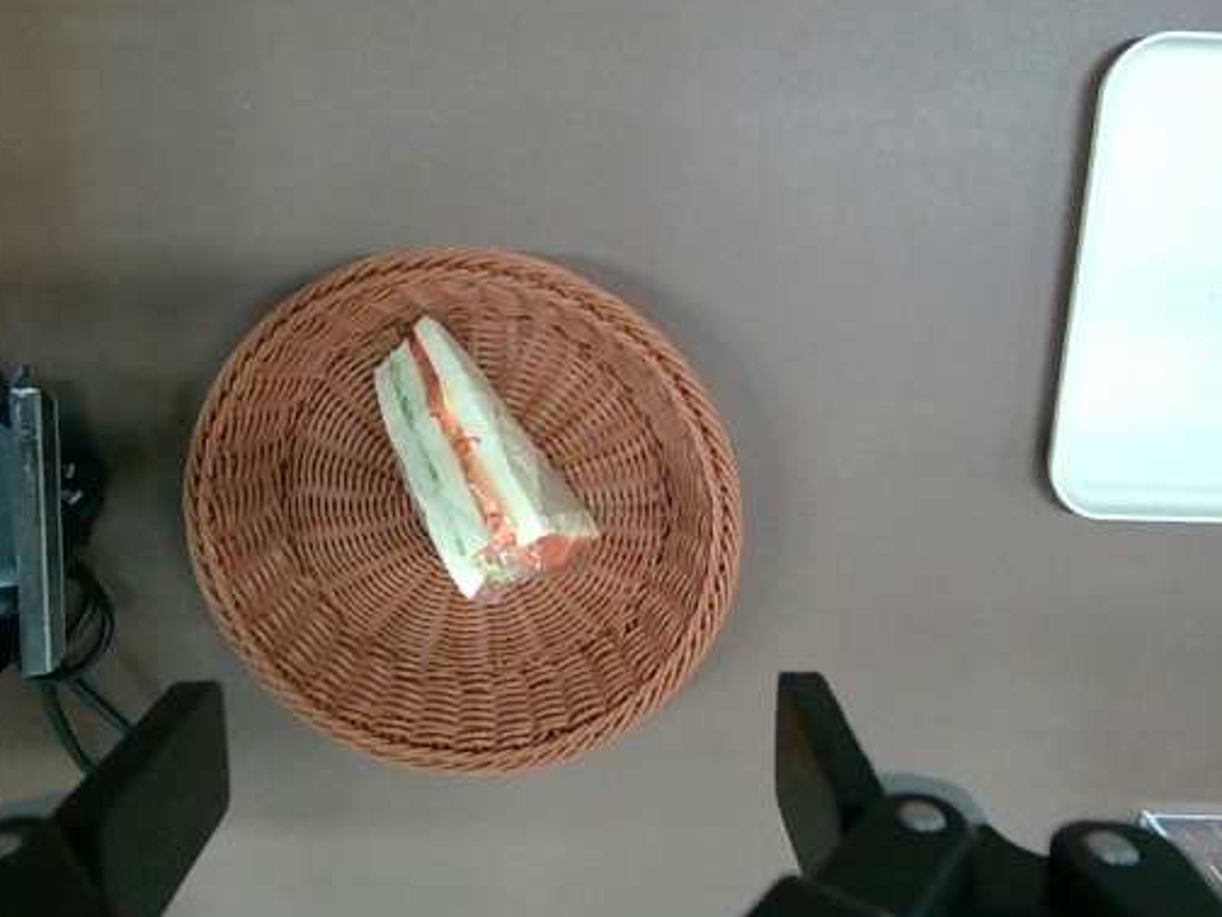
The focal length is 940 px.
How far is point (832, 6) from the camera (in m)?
0.483
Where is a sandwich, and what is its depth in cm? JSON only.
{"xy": [478, 462], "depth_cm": 44.0}
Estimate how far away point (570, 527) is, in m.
0.469
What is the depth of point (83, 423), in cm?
53.7
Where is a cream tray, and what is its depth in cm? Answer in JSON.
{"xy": [1206, 265], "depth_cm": 51.0}
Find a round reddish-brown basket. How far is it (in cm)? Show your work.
Position in the image: (309, 605)
Endpoints: (185, 510), (740, 510)
Apparent size = 740 - 185 = 555 px
True size ≈ 29.0 cm
Depth = focal length · true size / apparent size = 940 · 29.0 / 555 = 49.1 cm
